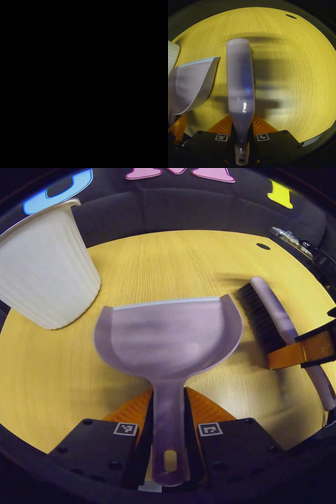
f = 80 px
When the broom at (239, 79) and the surface at (200, 73) are compared by camera distance, the farther is the surface at (200, 73).
The distance from the broom at (239, 79) to the surface at (200, 73) is 170 mm.
The surface at (269, 33) is more remote from the camera than the surface at (252, 132) by 97 mm.
From the viewpoint of this photo, the surface at (245, 122) is 90 mm away.
From the viewpoint of this photo, the surface at (236, 107) is 90 mm away.
From the viewpoint of this photo, the surface at (256, 128) is 89 mm away.
The distance of the surface at (256, 128) from the surface at (240, 89) is about 67 mm.
Seen from the camera, the surface at (240, 89) lies at a depth of 92 mm.
